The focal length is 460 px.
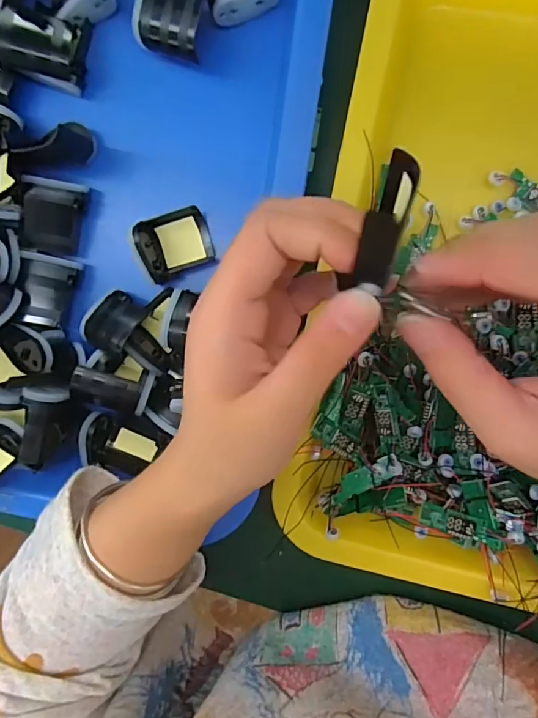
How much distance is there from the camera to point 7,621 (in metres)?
0.236

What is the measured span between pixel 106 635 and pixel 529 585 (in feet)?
0.714

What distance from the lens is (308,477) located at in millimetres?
258

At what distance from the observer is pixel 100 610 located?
0.718 ft

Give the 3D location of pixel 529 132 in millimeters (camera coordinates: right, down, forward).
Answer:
(143, -124, 241)

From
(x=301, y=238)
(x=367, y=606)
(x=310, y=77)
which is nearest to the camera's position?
(x=301, y=238)

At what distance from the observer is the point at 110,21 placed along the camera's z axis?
0.870ft

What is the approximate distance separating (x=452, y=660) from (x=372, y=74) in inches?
11.82

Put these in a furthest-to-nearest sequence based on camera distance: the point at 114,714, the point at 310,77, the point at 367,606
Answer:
the point at 367,606 → the point at 114,714 → the point at 310,77

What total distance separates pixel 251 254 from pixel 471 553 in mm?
213

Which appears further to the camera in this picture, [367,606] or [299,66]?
[367,606]

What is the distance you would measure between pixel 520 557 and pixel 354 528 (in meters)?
0.092

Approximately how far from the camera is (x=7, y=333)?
0.894 feet

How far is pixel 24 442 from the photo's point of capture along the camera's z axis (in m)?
0.267

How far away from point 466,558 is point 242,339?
0.195m

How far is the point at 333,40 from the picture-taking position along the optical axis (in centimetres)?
25.4

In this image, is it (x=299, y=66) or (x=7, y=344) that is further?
(x=7, y=344)

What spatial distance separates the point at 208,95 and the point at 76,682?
327 mm

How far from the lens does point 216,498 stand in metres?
0.183

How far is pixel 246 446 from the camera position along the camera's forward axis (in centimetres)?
16.1

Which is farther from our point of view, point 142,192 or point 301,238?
point 142,192

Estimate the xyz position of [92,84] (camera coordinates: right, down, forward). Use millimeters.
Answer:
(-104, -163, 277)

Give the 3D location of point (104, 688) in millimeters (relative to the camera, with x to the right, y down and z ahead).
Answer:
(-83, 168, 244)
